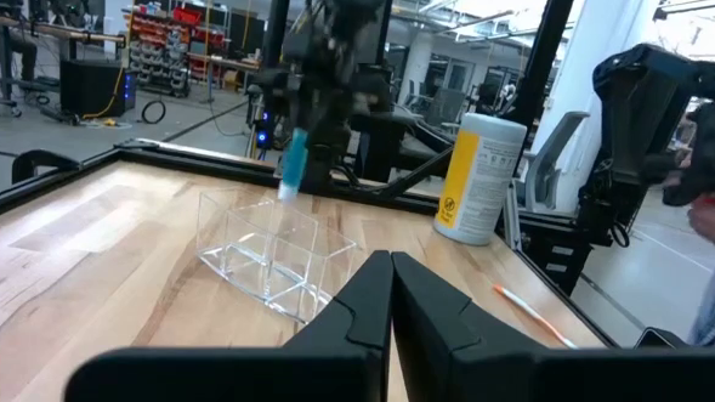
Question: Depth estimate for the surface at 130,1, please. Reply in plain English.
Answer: The depth of the surface at 130,1 is 143.1 in.

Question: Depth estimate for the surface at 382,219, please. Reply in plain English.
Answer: The depth of the surface at 382,219 is 21.1 in.

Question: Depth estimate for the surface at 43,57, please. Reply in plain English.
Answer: The depth of the surface at 43,57 is 129.0 in.

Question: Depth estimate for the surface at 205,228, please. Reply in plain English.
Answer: The depth of the surface at 205,228 is 16.3 in.

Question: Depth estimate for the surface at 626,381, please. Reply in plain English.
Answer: The depth of the surface at 626,381 is 1.4 in.

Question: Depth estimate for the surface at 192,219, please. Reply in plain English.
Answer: The depth of the surface at 192,219 is 16.7 in.

